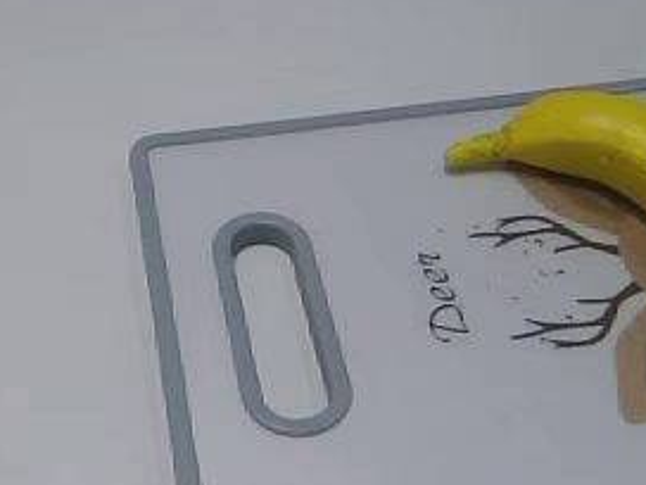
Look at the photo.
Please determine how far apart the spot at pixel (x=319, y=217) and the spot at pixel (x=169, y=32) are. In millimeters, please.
Straight line: 154 mm.
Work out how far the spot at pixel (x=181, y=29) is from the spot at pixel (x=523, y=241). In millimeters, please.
My estimate is 211 mm.
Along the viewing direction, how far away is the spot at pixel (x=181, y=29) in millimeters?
It's 582 mm away.
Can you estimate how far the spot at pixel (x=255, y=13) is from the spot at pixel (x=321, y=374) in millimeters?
About 234 mm.
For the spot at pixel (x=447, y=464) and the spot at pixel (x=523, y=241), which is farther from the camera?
My answer is the spot at pixel (x=523, y=241).
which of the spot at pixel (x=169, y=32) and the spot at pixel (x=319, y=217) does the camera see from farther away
I think the spot at pixel (x=169, y=32).
